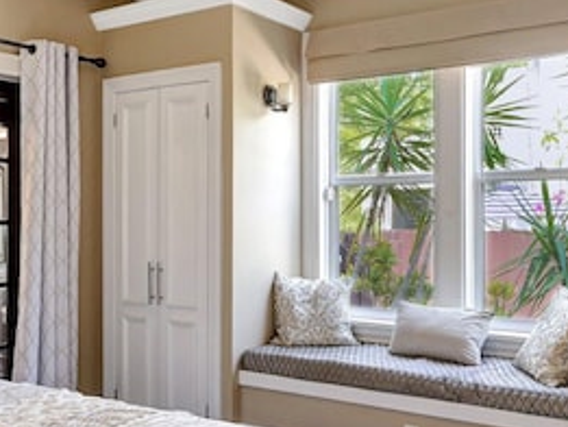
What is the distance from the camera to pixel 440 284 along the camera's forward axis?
375cm

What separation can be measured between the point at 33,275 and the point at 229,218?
108 cm

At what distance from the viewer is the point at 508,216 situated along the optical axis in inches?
141

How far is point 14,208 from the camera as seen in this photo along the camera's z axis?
4.06 meters

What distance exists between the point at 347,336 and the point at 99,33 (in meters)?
2.35

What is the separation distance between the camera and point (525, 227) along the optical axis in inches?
139

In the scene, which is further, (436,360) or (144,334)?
(144,334)

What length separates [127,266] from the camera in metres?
4.23

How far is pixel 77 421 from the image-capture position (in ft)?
6.82

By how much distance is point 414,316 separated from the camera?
3603mm

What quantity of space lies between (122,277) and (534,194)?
2.40 m

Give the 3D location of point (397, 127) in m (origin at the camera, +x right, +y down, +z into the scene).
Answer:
(0.66, -0.49, 3.98)

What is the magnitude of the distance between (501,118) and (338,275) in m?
1.33

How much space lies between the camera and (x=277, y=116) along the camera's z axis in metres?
4.08

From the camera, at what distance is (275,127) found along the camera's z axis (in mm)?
4062

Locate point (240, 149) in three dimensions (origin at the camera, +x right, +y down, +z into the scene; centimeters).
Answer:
(-22, -34, 382)

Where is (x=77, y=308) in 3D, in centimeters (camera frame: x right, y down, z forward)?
(-116, 54, 415)

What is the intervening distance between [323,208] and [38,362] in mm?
1776

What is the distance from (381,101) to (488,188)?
823 mm
